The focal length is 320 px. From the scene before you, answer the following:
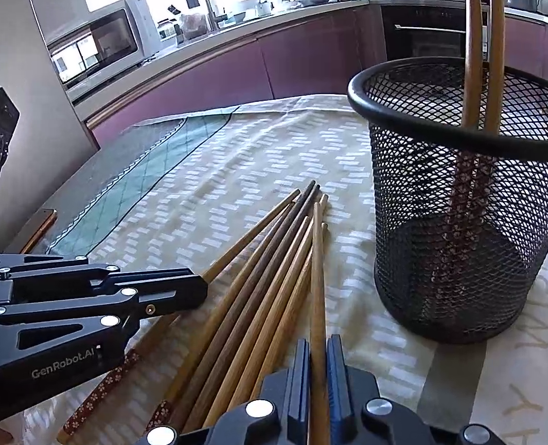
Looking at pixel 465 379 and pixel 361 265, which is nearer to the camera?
pixel 465 379

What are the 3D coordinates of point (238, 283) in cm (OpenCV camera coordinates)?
(-2.0, 3.3, 17.0)

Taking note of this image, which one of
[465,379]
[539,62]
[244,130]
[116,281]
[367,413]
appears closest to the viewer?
[367,413]

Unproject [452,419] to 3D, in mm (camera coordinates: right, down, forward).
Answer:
(67, 73, 88)

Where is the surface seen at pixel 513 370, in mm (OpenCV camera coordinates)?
(99, 58, 92)

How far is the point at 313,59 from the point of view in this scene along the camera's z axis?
4.704 feet

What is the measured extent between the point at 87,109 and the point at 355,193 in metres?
0.708

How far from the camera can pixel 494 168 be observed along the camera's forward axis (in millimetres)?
62

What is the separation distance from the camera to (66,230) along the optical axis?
30.6cm

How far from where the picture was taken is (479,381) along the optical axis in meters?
0.095

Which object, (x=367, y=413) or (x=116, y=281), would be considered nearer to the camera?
(x=367, y=413)

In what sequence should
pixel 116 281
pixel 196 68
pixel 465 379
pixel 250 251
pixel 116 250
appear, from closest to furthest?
pixel 465 379 → pixel 116 281 → pixel 250 251 → pixel 116 250 → pixel 196 68

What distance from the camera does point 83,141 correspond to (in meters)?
0.563

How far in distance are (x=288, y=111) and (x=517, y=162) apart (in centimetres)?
29.8

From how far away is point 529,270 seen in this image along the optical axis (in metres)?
0.086

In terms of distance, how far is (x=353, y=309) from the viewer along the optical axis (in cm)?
14.1

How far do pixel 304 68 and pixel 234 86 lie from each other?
1.680 feet

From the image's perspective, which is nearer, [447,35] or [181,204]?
[181,204]

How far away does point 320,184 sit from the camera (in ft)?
0.733

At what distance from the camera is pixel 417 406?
98 millimetres

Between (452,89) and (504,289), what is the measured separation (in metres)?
0.087

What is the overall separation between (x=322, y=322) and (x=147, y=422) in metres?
0.101

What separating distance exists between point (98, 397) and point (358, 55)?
2292 mm
